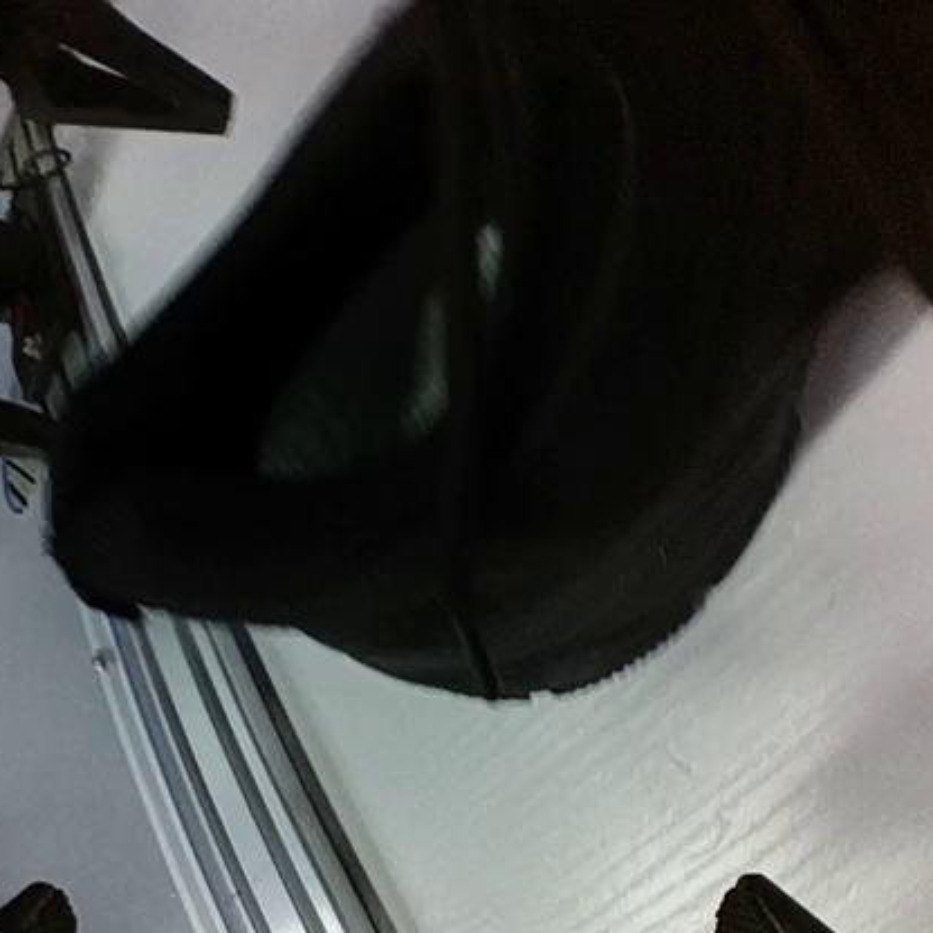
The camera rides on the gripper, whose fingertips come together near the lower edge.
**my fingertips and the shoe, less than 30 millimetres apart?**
No.

